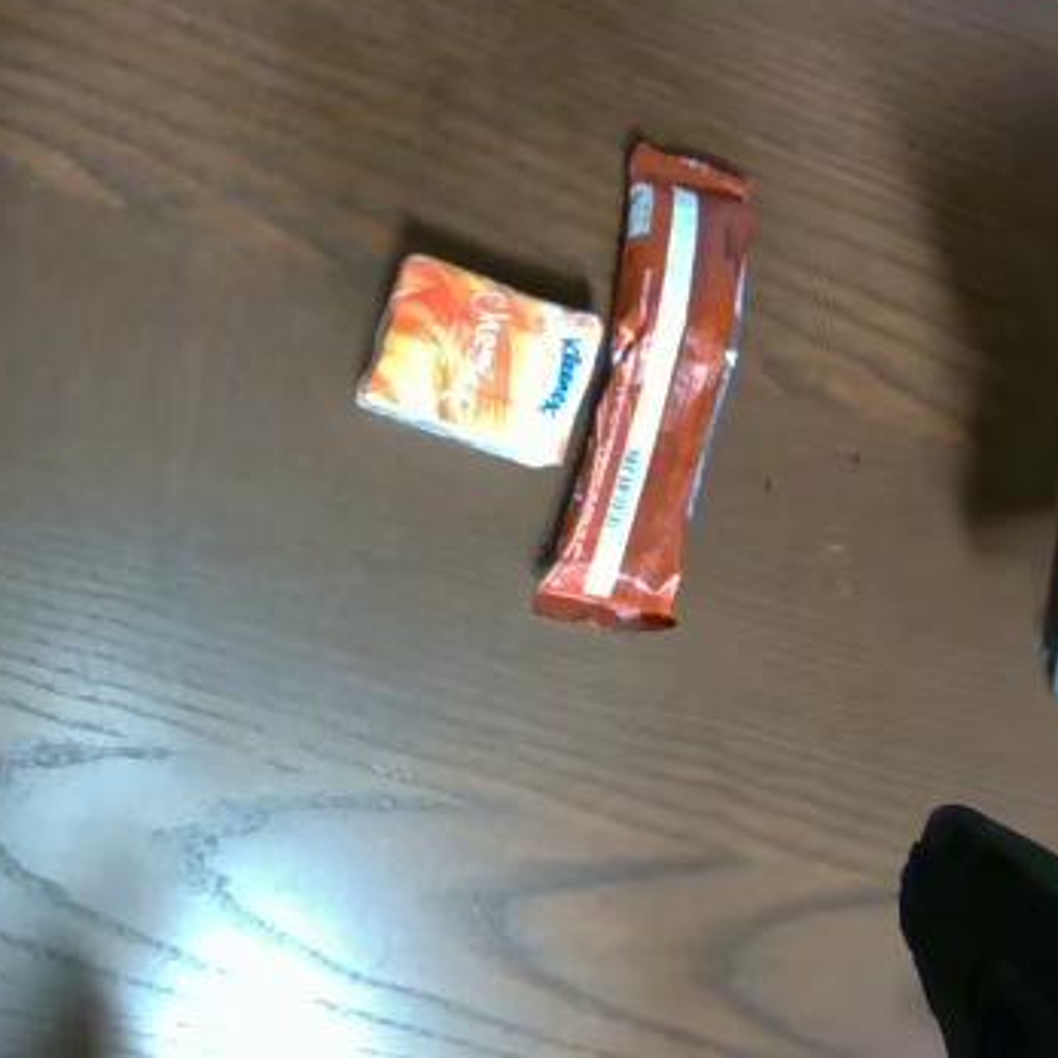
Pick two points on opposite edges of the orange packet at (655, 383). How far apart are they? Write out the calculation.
True span ~ 17.1 cm
Edge pixels: (603, 622), (703, 164)
Span in pixels = sqrt((703 - 603)**2 + (622 - 164)**2) = 469 px
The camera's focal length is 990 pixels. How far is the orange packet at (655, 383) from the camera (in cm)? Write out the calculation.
Depth = focal length * true span / span in pixels = 990 * 17.1 / 469 = 36.1 cm
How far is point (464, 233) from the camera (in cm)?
36.1
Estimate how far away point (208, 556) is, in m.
0.355
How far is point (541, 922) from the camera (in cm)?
38.0
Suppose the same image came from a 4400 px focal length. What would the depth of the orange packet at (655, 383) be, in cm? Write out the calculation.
Depth = focal length * true span / span in pixels = 4400 * 17.1 / 469 = 160.4 cm
